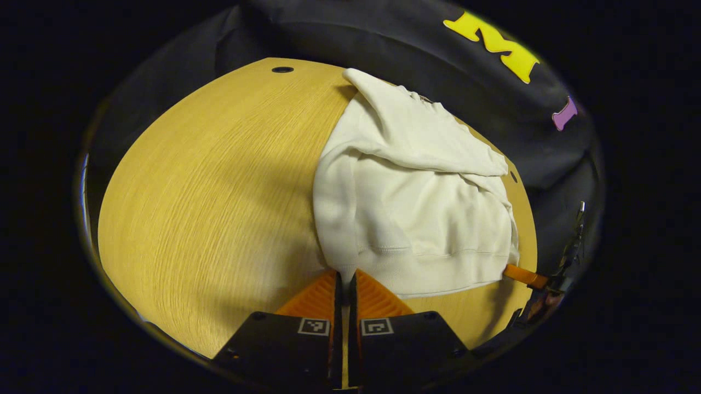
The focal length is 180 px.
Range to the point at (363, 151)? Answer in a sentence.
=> The point at (363, 151) lies at roughly 0.18 metres from the camera.
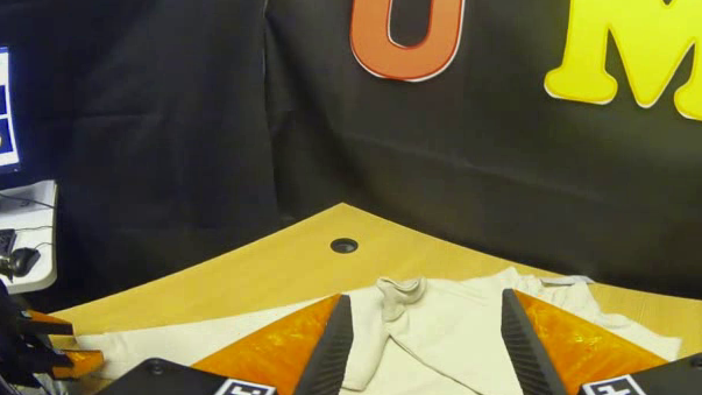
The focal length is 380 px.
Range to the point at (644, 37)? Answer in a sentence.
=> The point at (644, 37) lies at roughly 0.37 metres from the camera.
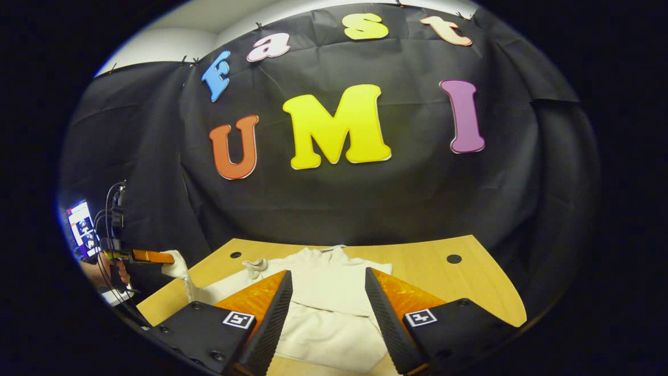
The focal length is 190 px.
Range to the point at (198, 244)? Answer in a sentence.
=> The point at (198, 244) lies at roughly 0.82 metres from the camera.
